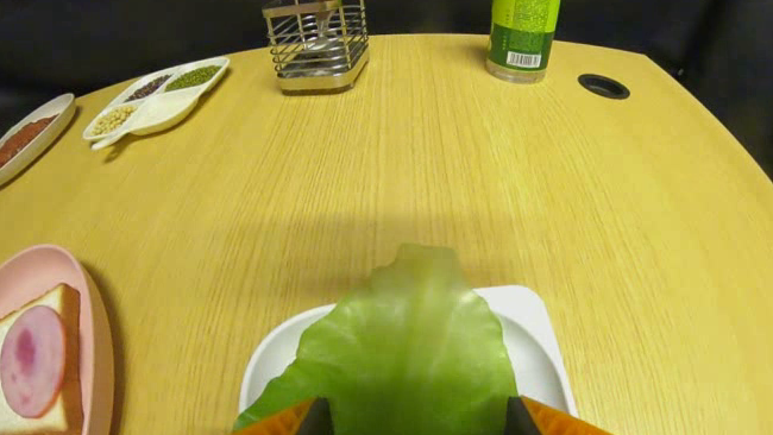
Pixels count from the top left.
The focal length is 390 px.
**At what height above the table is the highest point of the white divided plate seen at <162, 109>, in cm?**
1.9 centimeters.

